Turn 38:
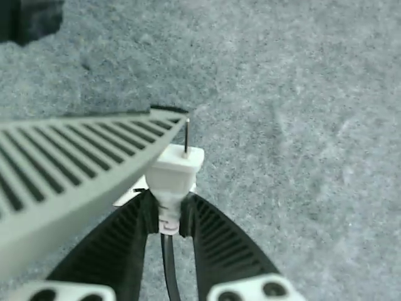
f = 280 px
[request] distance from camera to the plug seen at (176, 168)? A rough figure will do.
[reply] Approx. 4 in
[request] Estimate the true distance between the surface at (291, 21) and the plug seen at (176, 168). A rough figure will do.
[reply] Approx. 6 in
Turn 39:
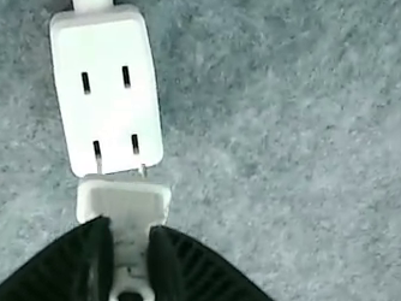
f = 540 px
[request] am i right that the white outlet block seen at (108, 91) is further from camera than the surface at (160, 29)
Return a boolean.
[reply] False
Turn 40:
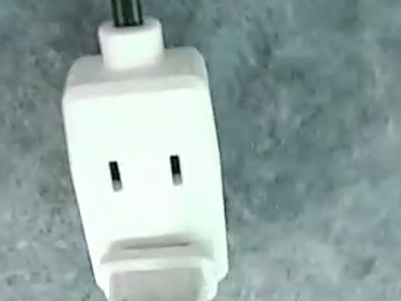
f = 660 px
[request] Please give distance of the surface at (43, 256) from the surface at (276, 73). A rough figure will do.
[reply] Approx. 3 in
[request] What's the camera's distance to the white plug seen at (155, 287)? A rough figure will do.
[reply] Approx. 5 in
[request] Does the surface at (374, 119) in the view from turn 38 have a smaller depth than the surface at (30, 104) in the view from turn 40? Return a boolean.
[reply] False
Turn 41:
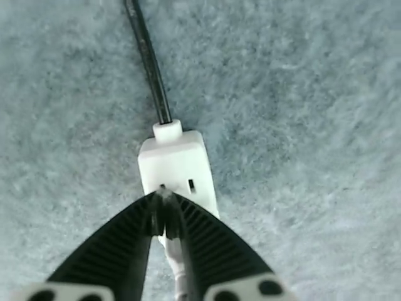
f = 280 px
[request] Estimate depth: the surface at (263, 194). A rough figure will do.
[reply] Approx. 6 in
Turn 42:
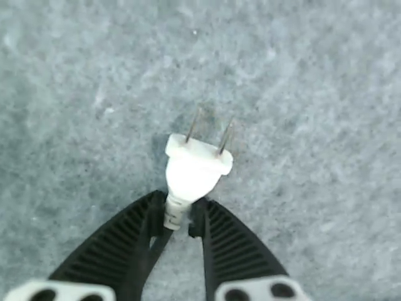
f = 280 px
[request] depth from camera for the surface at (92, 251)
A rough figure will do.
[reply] Approx. 4 in
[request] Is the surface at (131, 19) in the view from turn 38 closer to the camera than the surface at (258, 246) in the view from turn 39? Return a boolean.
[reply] True
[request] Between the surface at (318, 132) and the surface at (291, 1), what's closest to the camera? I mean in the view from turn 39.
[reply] The surface at (291, 1)
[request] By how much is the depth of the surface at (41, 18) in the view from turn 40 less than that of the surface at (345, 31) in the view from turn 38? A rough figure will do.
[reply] 2 in
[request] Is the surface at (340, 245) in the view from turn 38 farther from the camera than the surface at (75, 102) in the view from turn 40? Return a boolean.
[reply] True
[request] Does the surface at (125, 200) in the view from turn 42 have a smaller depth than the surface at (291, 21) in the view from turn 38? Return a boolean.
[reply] True
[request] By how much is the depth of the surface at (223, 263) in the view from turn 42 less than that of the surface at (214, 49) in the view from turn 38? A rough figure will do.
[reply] 4 in
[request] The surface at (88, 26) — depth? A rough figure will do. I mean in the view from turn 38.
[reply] Approx. 8 in
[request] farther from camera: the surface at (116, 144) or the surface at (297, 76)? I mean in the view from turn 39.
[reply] The surface at (297, 76)
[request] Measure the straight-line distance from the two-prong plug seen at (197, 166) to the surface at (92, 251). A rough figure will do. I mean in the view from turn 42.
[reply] Approx. 2 in
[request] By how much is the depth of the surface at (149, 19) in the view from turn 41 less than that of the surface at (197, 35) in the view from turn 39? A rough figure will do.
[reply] 4 in
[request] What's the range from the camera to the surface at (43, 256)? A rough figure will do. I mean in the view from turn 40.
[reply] Approx. 6 in
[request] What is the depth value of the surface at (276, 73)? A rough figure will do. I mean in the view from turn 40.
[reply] Approx. 6 in
